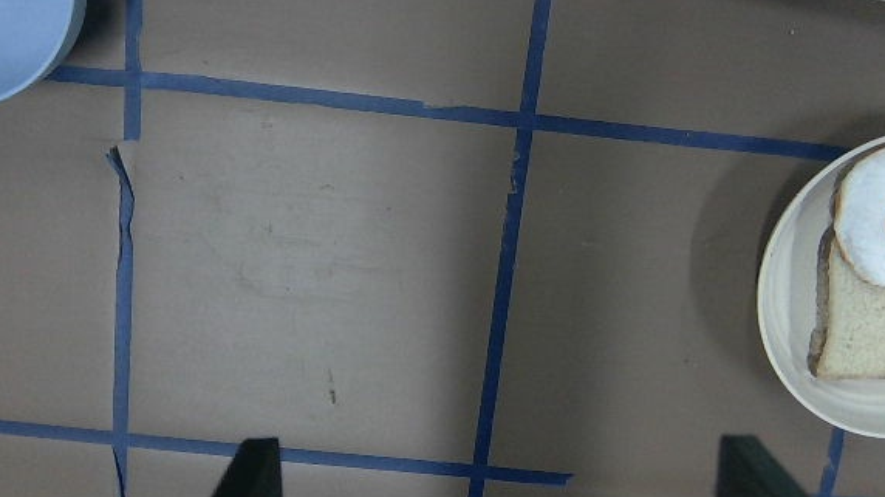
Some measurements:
- Euclidean distance, fingertips → the bread?
- 39.4 centimeters
- Please report the left/right offset of the plate seen at (882,407) from the gripper.
- 27.6 centimeters to the right
- How far should I advance the hand so its fingertips are level with the plate seen at (882,407)?
- 29.7 centimeters
